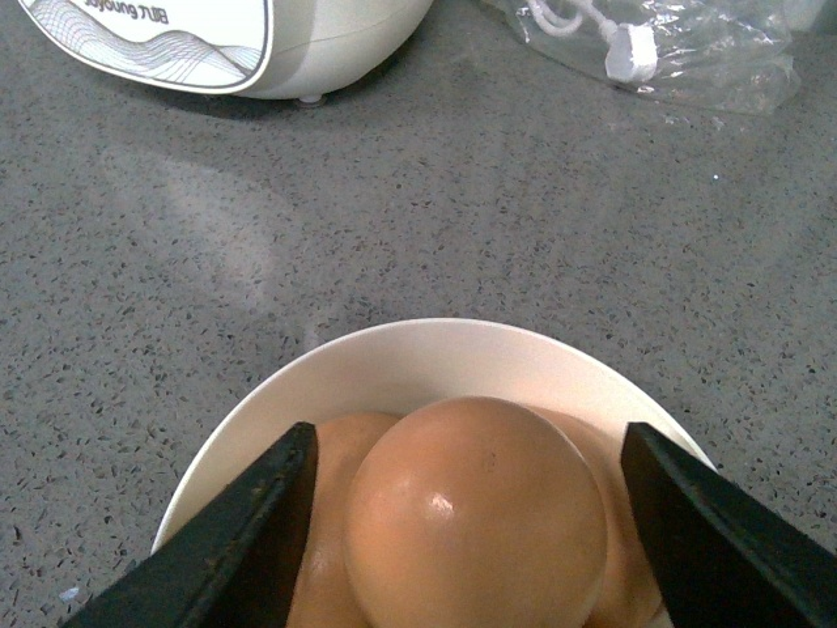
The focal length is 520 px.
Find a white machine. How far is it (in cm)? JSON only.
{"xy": [256, 49], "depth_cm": 22.4}
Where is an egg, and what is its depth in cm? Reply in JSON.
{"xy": [475, 510], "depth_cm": 6.8}
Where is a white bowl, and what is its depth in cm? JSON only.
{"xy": [396, 366], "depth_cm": 13.1}
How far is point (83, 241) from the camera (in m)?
0.213
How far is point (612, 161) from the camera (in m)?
0.267
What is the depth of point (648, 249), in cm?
22.5
